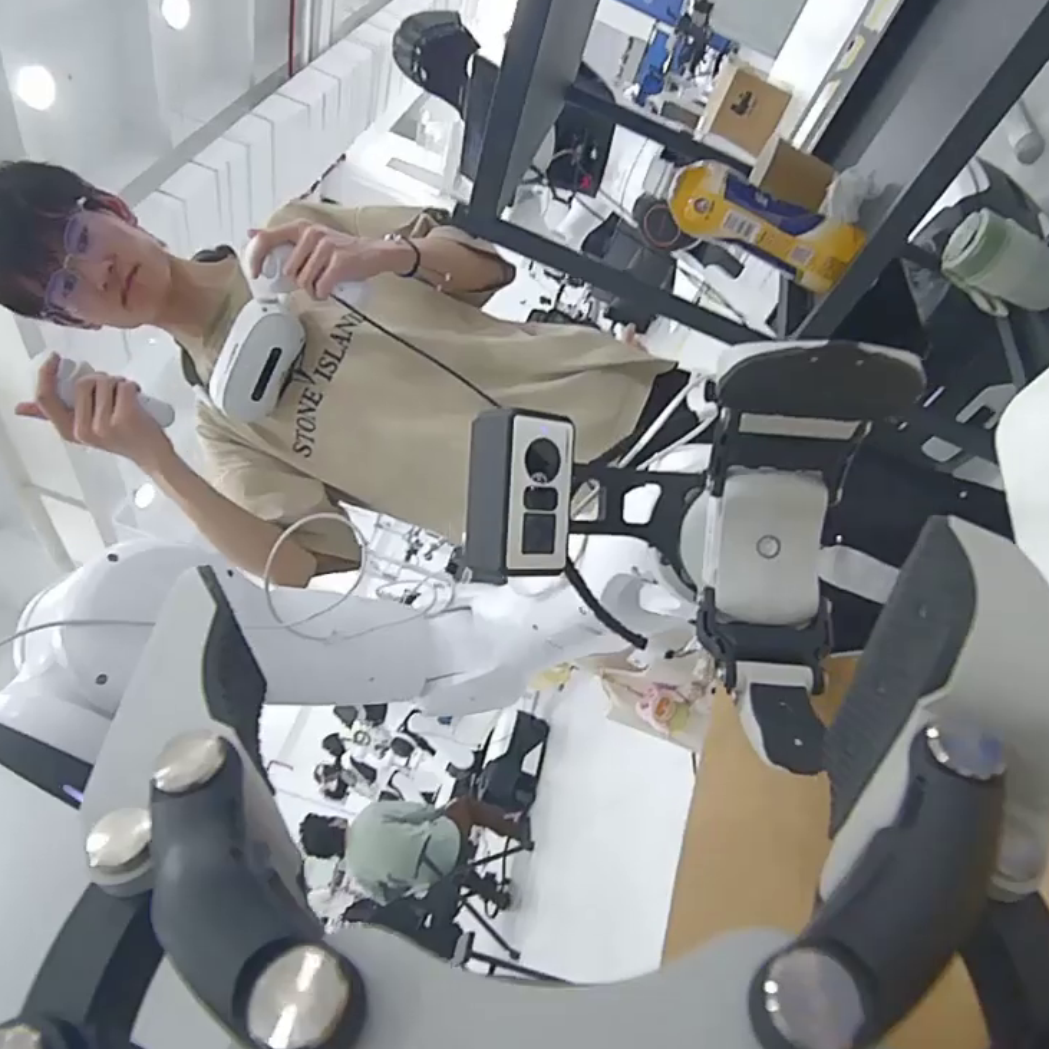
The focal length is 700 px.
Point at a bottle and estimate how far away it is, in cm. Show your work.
Position in the image: (709, 200)
Edge pixels: (672, 183), (848, 264)
Apparent span = √((848 - 672)² + (264 - 183)²) = 194 px
Physical span ≈ 17.6 cm
Depth = focal length × physical span / apparent span = 700 × 17.6 / 194 = 63.5 cm
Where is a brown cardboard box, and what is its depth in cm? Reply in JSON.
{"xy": [748, 105], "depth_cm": 146.8}
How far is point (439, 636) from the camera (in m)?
0.584
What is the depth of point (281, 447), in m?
0.888
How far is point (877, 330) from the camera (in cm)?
120.9
